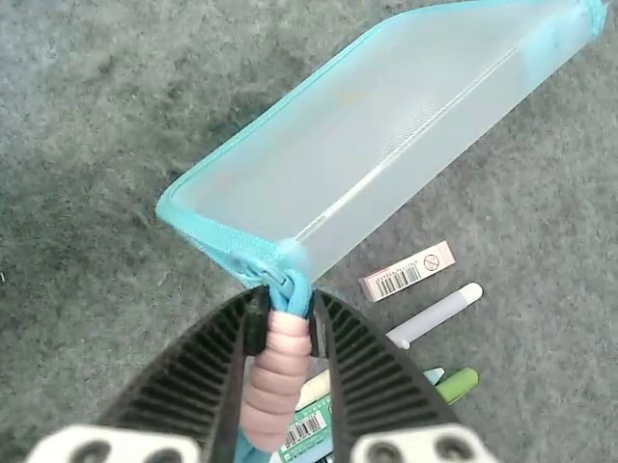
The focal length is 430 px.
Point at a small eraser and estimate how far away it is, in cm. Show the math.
Pixel: (407, 272)
Endpoints: (364, 292), (451, 252)
Apparent size = √((451 − 364)² + (292 − 252)²) = 96 px
True size ≈ 6.1 cm
Distance = focal length × true size ÷ apparent size = 430 × 6.1 ÷ 96 = 27.3 cm
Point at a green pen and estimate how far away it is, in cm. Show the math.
Pixel: (456, 384)
Endpoints: (452, 375), (465, 394)
Apparent size = √((465 − 452)² + (394 − 375)²) = 23 px
True size ≈ 1.4 cm
Distance = focal length × true size ÷ apparent size = 430 × 1.4 ÷ 23 = 26.2 cm
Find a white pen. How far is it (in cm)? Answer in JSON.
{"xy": [435, 315], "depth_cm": 27.4}
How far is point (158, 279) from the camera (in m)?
0.248
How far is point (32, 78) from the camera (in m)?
0.242
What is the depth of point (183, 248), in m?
0.252
